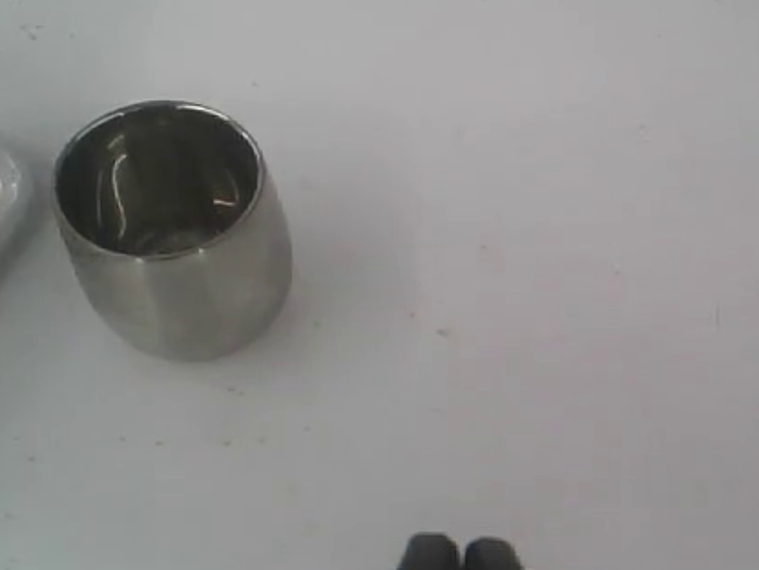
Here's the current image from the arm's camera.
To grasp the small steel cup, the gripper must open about 7.5 cm.
